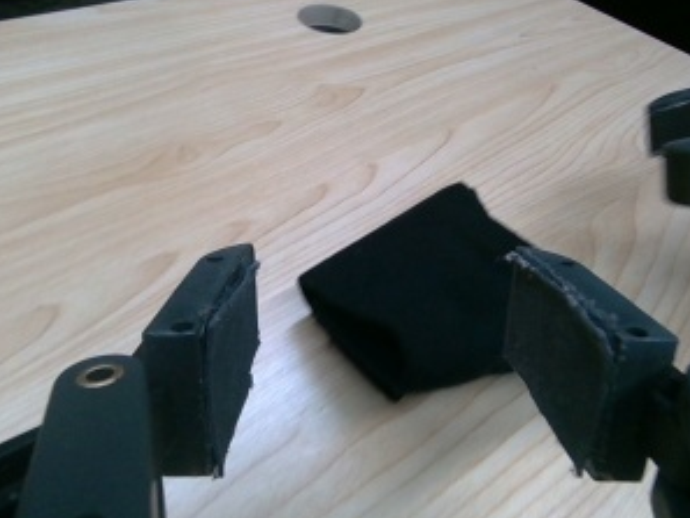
The distance between the lens and point <526, 491> is seventeen centimetres.
From the viewpoint of this photo, point <444, 354> is eighteen centimetres away.
Of point <110, 300> and point <558, 235>, the camera is closer to point <110, 300>.
Point <433, 328> appears at a camera distance of nineteen centimetres.
Measured point to point, point <558, 235> and point <279, 289> are fifteen centimetres apart.
In camera coordinates, point <279, 289> has a depth of twenty-one centimetres.
The depth at point <45, 77> is twenty-nine centimetres.
Point <444, 354> lies at a distance from point <526, 491> of about five centimetres.
